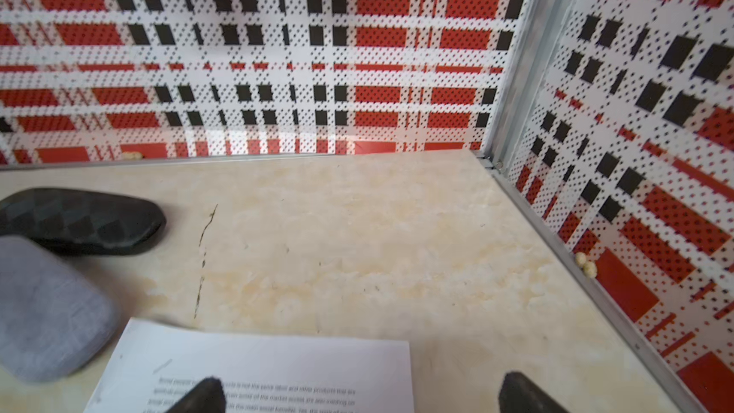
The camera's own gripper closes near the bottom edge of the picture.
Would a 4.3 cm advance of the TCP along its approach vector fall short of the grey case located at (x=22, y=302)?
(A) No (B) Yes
(B) Yes
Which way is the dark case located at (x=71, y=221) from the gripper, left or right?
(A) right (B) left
(B) left
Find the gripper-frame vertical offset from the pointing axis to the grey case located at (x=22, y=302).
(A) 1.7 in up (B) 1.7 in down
(B) 1.7 in down
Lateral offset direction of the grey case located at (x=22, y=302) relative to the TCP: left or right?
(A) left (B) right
(A) left
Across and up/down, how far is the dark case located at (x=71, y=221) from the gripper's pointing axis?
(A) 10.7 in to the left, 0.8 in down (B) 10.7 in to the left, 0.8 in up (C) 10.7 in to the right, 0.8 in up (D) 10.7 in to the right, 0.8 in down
(A) 10.7 in to the left, 0.8 in down
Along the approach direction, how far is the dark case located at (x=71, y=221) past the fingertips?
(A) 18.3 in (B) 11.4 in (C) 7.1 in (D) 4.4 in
(C) 7.1 in
